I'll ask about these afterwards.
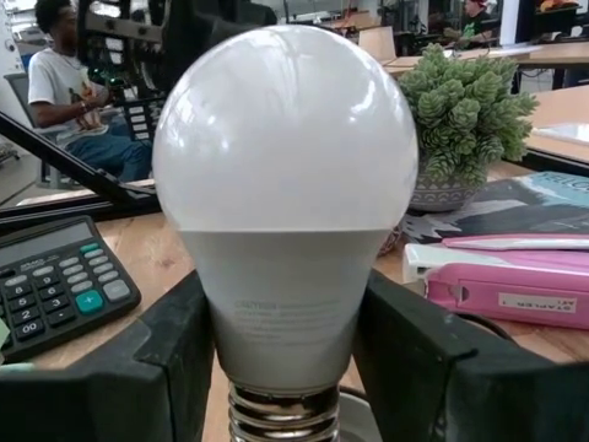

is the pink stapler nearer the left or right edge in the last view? right
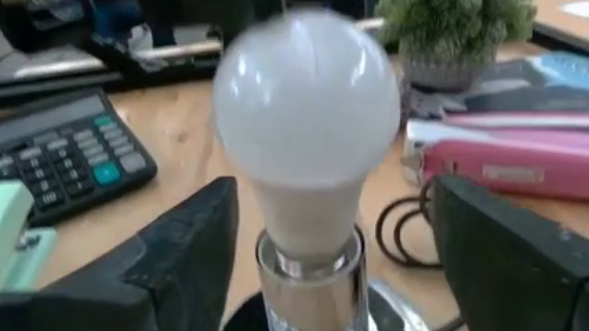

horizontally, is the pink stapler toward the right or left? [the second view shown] right
